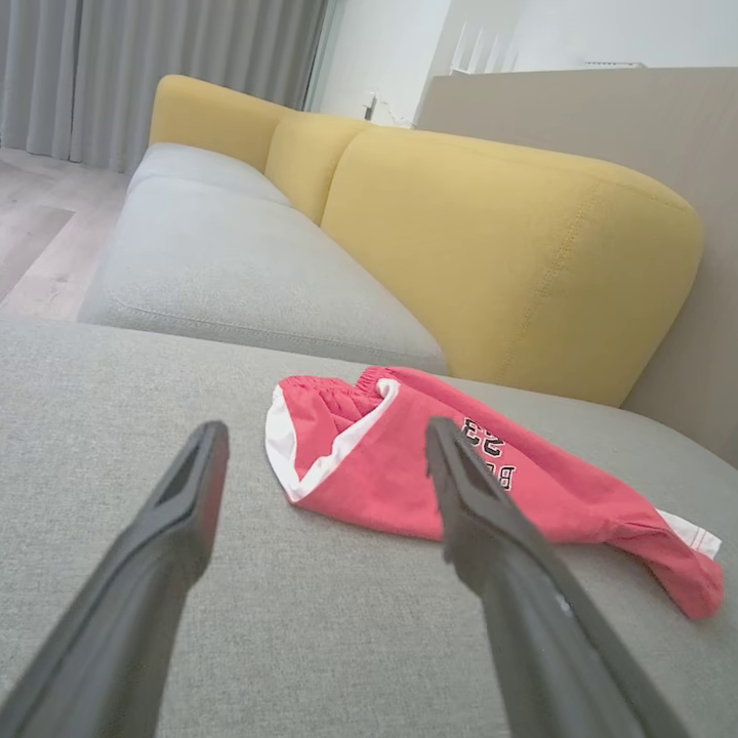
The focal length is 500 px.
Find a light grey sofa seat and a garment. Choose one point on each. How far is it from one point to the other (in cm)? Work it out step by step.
Light grey sofa seat: pixel (224, 270), depth ≈ 77.2 cm
Garment: pixel (343, 432), depth ≈ 36.1 cm
Difference across the image ≈ 27.3 cm
Depth difference = 77.2 − 36.1 = 41.1 cm
Straight-line distance = √(difference across the image² + depth difference²) = √(27.3² + 41.1²) = 49.3 cm
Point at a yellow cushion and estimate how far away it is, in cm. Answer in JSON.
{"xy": [311, 136], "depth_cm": 192.8}
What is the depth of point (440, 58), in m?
1.754
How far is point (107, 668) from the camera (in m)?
0.058
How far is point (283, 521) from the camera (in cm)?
30.0
